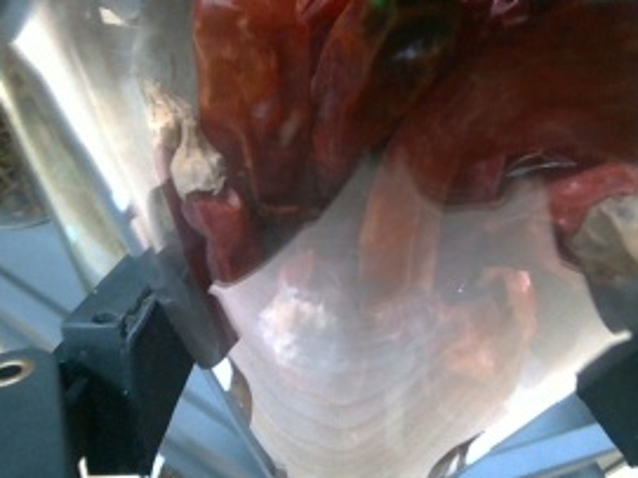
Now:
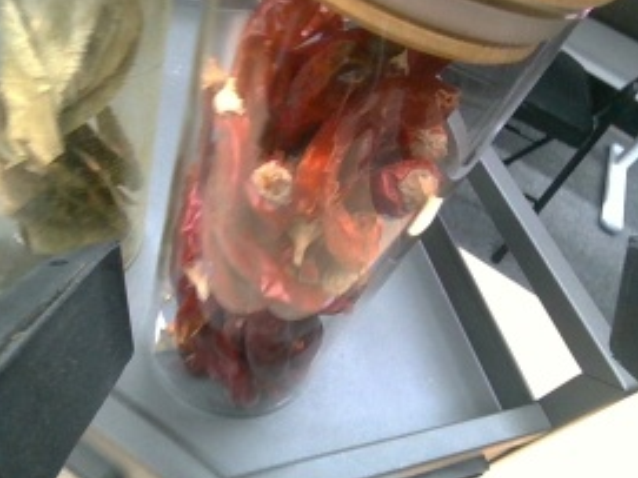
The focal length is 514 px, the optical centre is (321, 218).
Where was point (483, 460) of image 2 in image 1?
[597, 469]
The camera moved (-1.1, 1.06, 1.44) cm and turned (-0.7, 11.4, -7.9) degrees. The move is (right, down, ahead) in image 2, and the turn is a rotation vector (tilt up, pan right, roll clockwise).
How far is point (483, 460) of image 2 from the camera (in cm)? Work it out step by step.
Match in image 1: (597, 469)
Lens distortion: small
Corrected for the turn = (597, 469) rotated by (0.7, -11.4, 7.9) degrees = (443, 469)
Shift in x = 443 − 483 = -40 px
Pixels from centre = 443 − 321 = 122 px
Depth = (focal length × move right − pixels from centre × move ahead) ÷ shift = (514 × (-1.1) − 122 × 1.44) ÷ (-40) = (-565.4 − 175.68) ÷ (-40) = -741.08 ÷ (-40) = 18.5 cm
